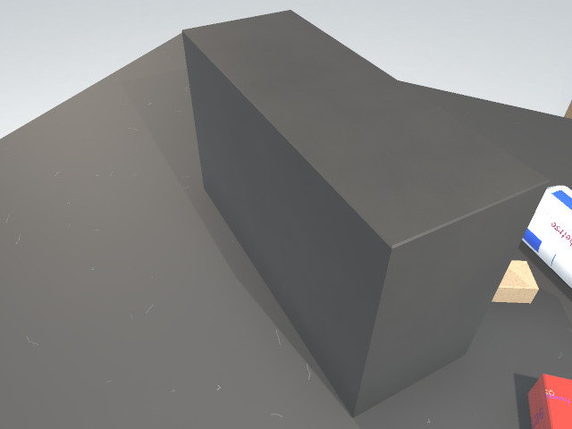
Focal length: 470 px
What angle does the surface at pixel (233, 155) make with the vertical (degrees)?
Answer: 0
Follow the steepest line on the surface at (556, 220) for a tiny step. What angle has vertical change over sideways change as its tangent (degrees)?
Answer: 44
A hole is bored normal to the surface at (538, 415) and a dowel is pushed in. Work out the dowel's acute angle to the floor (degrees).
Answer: 0
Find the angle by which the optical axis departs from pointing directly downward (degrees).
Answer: 48
